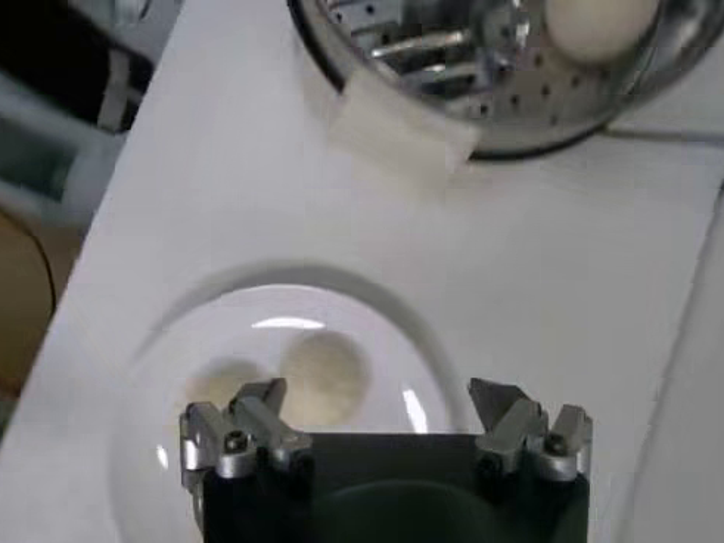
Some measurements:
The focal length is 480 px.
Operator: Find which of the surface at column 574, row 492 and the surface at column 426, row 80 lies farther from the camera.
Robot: the surface at column 426, row 80
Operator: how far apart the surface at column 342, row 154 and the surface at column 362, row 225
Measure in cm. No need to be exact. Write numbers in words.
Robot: seven centimetres
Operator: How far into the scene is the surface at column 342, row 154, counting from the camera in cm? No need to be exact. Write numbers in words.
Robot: forty-eight centimetres
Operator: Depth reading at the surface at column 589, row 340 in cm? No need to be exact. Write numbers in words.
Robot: forty-nine centimetres
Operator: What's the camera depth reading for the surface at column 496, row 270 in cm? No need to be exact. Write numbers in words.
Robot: forty-nine centimetres
